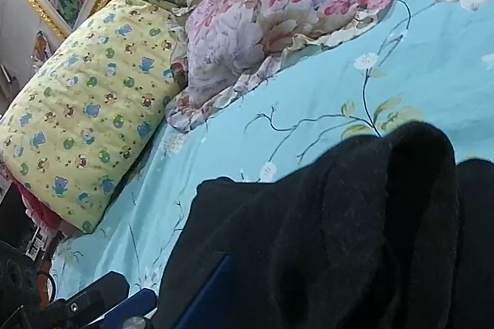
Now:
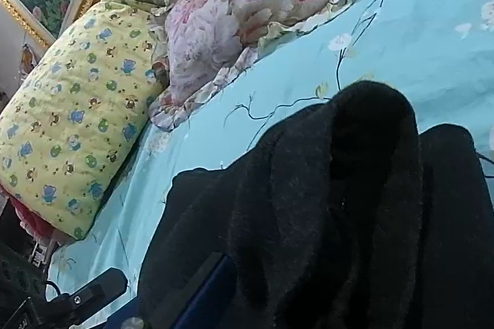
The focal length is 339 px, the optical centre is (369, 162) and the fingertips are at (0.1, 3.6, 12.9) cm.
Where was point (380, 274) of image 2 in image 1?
[416, 295]
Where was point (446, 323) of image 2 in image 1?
out of view
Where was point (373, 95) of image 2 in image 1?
[420, 134]
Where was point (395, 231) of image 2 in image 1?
[433, 258]
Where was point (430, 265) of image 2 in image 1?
[458, 289]
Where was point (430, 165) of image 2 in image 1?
[462, 198]
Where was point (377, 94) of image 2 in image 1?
[424, 133]
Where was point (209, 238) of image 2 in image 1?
[245, 252]
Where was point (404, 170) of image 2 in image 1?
[442, 203]
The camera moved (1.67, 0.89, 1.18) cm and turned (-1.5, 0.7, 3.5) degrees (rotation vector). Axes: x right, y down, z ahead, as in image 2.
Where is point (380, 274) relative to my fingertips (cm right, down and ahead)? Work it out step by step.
Same point in image 1: (416, 295)
Lens distortion: too large to triangulate
Depth ≈ 12.0 cm
Right of the camera = (x − centre x) × depth / focal length = (380 − 369) × 12.0 / 339 = 0.4 cm
Down from the camera = (y − centre y) × depth / focal length = (274 − 162) × 12.0 / 339 = 4.0 cm
Offset = (right, down, depth) − fingertips = (0.4, 4.0, 12.0) − (0.1, 3.6, 12.9) = (0.3, 0.4, -0.9) cm
Would closing now pinch that exact spot? yes
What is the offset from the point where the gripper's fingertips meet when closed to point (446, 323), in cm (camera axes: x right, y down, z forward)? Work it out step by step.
Same point in image 1: out of view, so can't triangulate
Depth ≈ 11.7 cm
Right of the camera ≈ 3.0 cm
Down from the camera ≈ 6.2 cm
Offset = (right, down, depth) − fingertips = (3.0, 6.2, 11.7) − (0.1, 3.6, 12.9) = (2.9, 2.6, -1.2) cm
Would closing now pinch that exact spot? no
